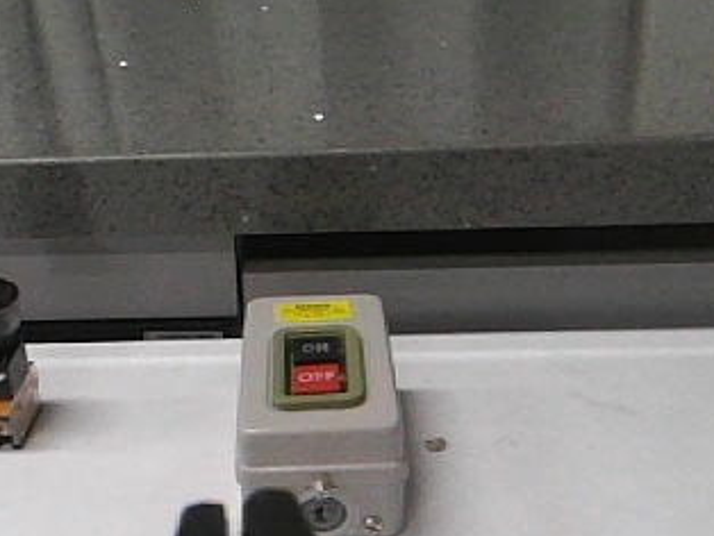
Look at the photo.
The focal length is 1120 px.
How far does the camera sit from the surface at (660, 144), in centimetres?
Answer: 48.9
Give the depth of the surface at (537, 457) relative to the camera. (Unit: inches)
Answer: 17.5
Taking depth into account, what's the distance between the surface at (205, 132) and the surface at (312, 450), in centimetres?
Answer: 19.6
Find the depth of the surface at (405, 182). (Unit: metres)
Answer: 0.492
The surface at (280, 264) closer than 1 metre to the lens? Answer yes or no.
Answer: Yes
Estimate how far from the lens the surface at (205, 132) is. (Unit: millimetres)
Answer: 518
